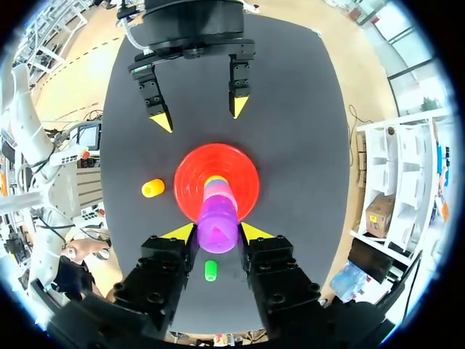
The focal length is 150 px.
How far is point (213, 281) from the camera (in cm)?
32.5
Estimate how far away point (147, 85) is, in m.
0.135
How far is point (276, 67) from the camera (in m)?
0.301
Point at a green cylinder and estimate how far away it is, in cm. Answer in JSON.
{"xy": [211, 265], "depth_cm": 30.9}
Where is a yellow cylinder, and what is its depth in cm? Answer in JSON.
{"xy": [154, 187], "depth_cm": 26.5}
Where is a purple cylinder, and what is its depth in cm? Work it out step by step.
Pixel: (216, 225)
Opposite edges: (197, 224), (237, 224)
Size in the image = 237 − 197 = 40 px
Physical size ≈ 2.9 cm
Depth = focal length × physical size / size in the image = 150 × 2.9 / 40 = 10.9 cm
